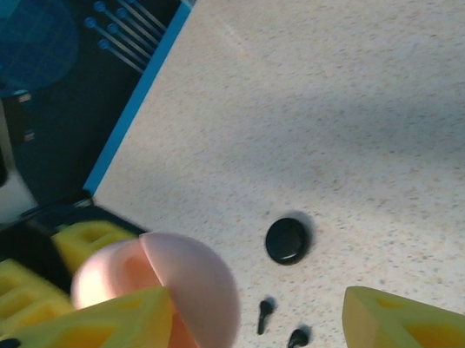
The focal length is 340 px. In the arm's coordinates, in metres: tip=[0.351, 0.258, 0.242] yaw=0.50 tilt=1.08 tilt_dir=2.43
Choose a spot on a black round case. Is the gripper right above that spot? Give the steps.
Black round case: pixel (287, 239)
Going straight down, the gripper lands at: (422, 343)
Error right in the picture ≈ -0.102 m
Error up in the picture ≈ 0.098 m
Picture right, in the arm's axes = (cos(yaw), sin(yaw)) = (cos(0.50), sin(0.50)) = (0.878, 0.479)
Picture up, in the arm's axes = (-sin(yaw), cos(yaw)) = (-0.479, 0.878)
Move = error right * picture right + error up * picture up = -0.102 * (0.878, 0.479) + 0.098 * (-0.479, 0.878) = (-0.136, 0.037) m
Target = tip + move = (0.351, 0.258) + (-0.136, 0.037) = (0.215, 0.295) m
Distance to move = sqrt((-0.136)^2 + 0.037^2) = 0.141 m
Lined up (within 0.02 m)? 0.141 >= 0.02, so no
